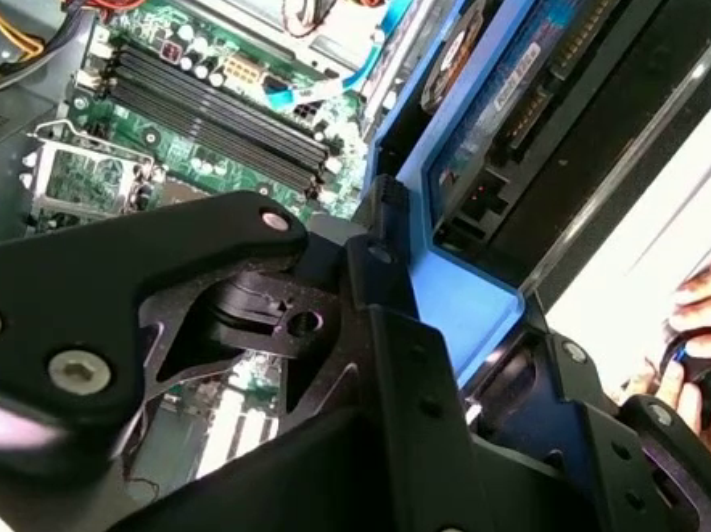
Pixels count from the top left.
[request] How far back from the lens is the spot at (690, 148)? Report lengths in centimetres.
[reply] 40.1
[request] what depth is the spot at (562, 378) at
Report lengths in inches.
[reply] 4.4
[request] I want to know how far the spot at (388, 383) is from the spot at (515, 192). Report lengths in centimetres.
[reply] 7.0
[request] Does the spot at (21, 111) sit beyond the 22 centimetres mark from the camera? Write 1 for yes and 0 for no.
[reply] 1
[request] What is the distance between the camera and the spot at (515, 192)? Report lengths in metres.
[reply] 0.137
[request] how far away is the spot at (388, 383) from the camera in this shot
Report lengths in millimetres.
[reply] 83
